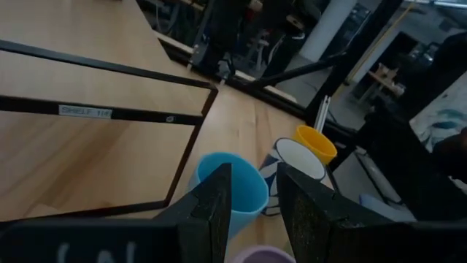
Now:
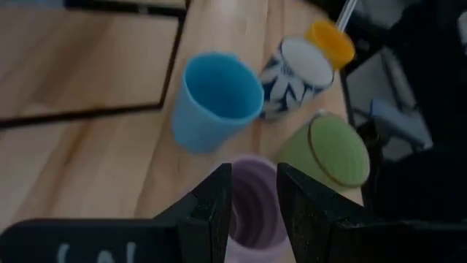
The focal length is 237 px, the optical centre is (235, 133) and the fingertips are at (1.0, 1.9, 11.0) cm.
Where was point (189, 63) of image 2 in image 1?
[201, 160]
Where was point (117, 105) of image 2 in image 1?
[125, 204]
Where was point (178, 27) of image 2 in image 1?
[193, 132]
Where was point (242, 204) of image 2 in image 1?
out of view
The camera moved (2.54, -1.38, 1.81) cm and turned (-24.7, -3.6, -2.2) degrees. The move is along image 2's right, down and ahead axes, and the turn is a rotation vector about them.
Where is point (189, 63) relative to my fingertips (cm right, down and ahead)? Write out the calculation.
Match in image 1: (201, 160)
Lens distortion: small
Without the rotation = (201, 160) rotated by (24.7, 3.6, 2.2) degrees = (216, 54)
Disparity in x = 216 - 189 = 27 px
Pixels from centre = 216 - 235 = -19 px
Depth = (focal length × move right - pixels from centre × move ahead) / disparity = (237 × 2.54 - (-19) × 1.81) / 27 = (601.98 - (-34.39)) / 27 = 636.37 / 27 = 23.6 cm
Right of the camera = (x - centre x) × depth / focal length = (189 - 235) × 23.6 / 237 = -4.6 cm
Down from the camera = (y - centre y) × depth / focal length = (63 - 133) × 23.6 / 237 = -7.0 cm
From the fingertips = (right, down, depth) - fingertips = (-4.6, -7.0, 23.6) - (1.0, 1.9, 11.0) = (-5.6, -8.9, 12.6) cm
Between the fingers? no
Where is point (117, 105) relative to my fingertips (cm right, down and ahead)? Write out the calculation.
Match in image 1: (125, 204)
Lens distortion: small
Without the rotation = (125, 204) rotated by (24.7, 3.6, 2.2) degrees = (145, 95)
Disparity in x = 145 - 117 = 28 px
Pixels from centre = 145 - 235 = -90 px
Depth = (focal length × move right - pixels from centre × move ahead) / disparity = (237 × 2.54 - (-90) × 1.81) / 28 = (601.98 - (-162.9)) / 28 = 764.88 / 28 = 27.3 cm
Right of the camera = (x - centre x) × depth / focal length = (117 - 235) × 27.3 / 237 = -13.6 cm
Down from the camera = (y - centre y) × depth / focal length = (105 - 133) × 27.3 / 237 = -3.2 cm
From the fingertips = (right, down, depth) - fingertips = (-13.6, -3.2, 27.3) - (1.0, 1.9, 11.0) = (-14.6, -5.1, 16.3) cm
Between the fingers? no
